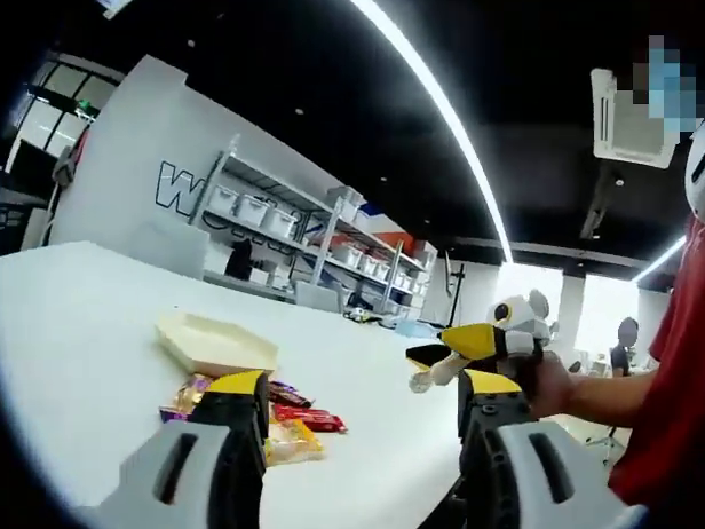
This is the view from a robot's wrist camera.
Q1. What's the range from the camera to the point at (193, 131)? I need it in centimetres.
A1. 201.6

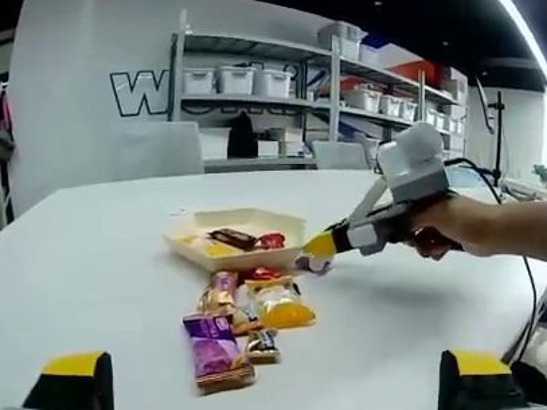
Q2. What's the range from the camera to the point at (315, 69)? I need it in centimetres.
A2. 312.0

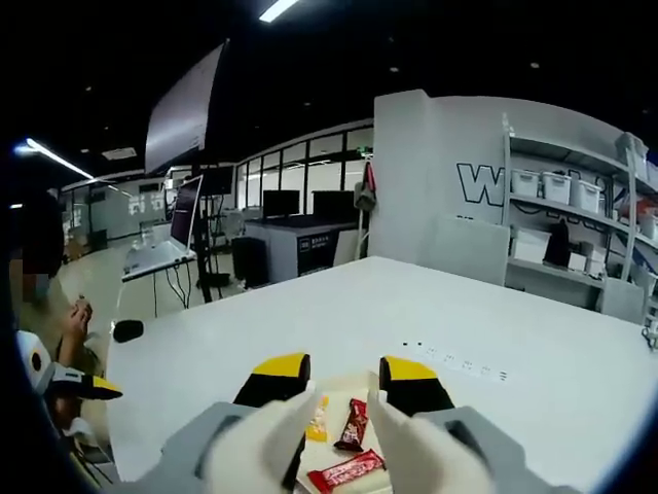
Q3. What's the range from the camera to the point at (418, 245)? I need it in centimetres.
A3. 246.2

